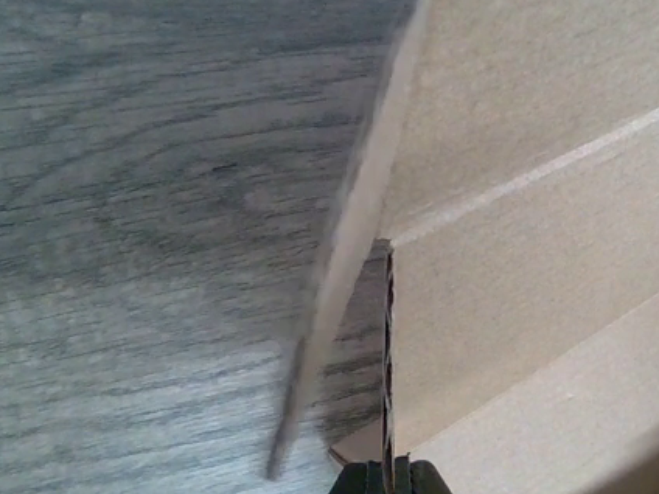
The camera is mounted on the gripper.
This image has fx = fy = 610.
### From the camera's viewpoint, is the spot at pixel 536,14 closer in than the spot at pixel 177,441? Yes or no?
Yes

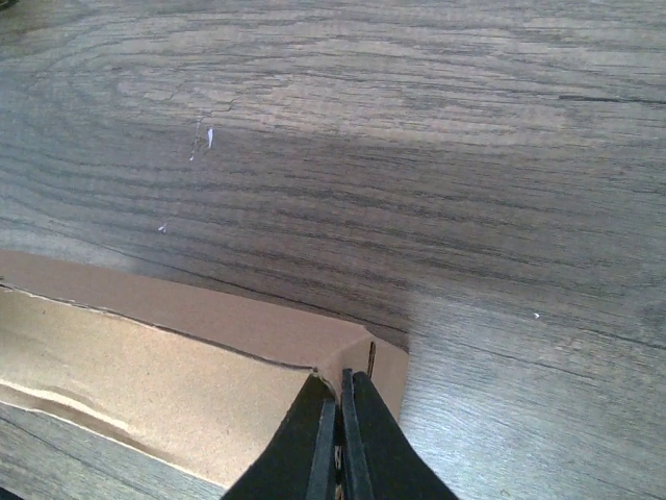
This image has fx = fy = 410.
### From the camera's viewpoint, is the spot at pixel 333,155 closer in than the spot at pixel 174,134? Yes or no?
Yes

